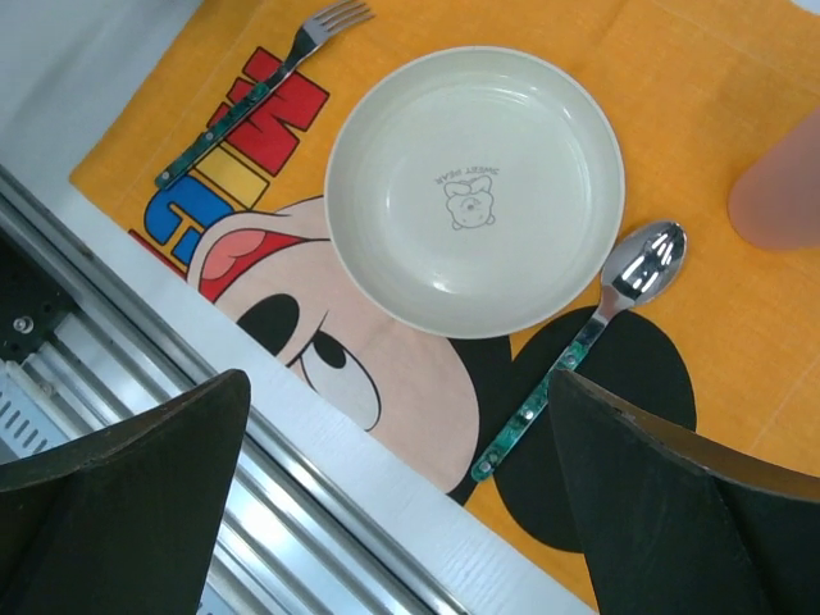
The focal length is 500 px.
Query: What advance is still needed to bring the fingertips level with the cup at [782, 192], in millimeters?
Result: 143 millimeters
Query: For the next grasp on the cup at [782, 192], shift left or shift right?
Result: Right
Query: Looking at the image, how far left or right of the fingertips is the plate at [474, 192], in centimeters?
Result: Right 5 centimeters
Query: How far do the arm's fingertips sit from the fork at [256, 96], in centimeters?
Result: 32 centimeters
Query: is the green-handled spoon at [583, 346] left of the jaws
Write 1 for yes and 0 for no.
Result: 0
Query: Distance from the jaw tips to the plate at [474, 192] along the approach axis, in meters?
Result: 0.21 meters
